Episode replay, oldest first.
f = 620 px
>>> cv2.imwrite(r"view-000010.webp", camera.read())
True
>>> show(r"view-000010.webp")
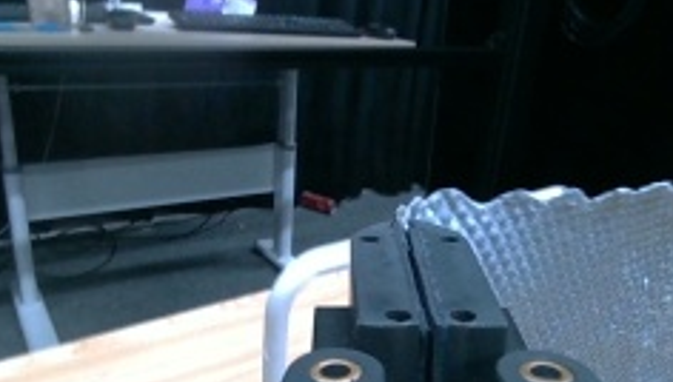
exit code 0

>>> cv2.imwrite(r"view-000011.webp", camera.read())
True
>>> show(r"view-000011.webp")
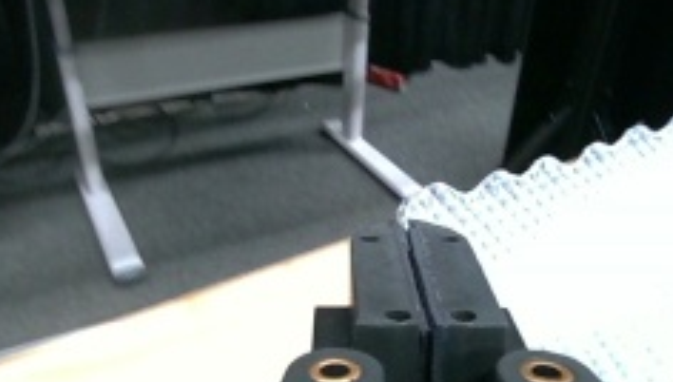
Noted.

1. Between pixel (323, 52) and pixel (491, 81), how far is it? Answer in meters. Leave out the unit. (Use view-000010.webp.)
0.49
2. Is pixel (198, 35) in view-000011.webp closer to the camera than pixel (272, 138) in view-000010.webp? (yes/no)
yes
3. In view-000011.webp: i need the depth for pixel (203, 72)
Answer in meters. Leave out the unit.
1.57
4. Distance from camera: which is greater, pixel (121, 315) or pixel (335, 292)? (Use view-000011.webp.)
pixel (121, 315)
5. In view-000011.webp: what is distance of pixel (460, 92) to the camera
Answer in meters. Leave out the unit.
2.25
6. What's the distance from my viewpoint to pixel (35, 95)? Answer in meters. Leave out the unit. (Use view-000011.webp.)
1.67
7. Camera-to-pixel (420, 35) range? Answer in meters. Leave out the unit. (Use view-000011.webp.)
2.30
